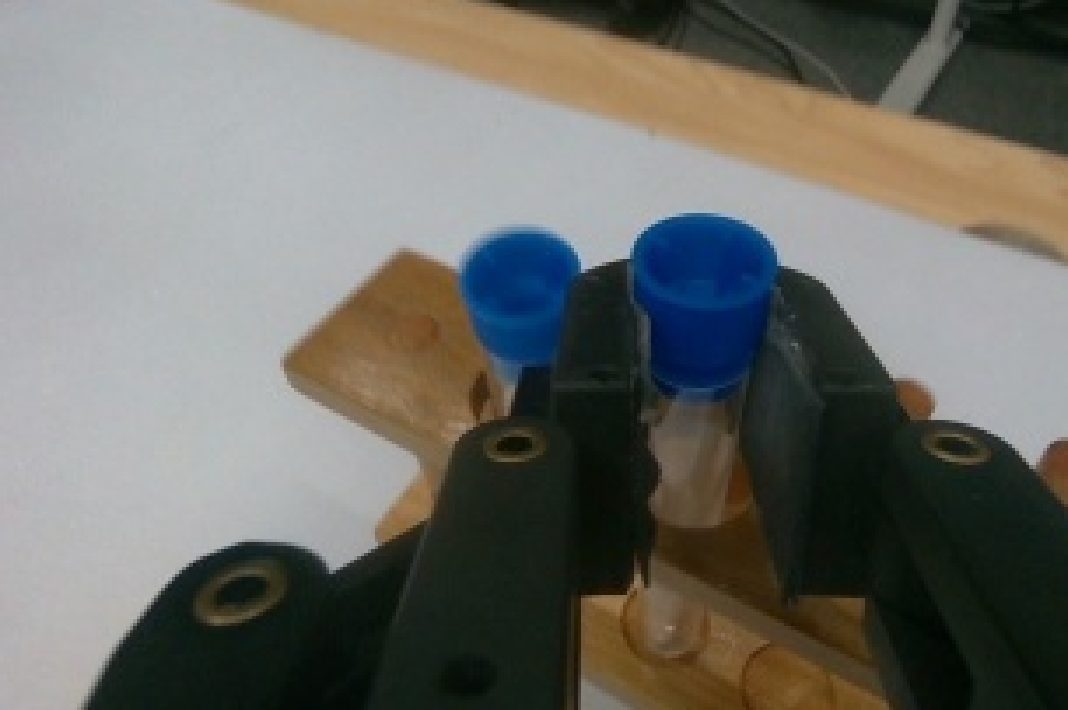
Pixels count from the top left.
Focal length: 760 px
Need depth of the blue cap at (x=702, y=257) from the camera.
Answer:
Around 82 millimetres.
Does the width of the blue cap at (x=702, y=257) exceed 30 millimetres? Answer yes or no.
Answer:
No.
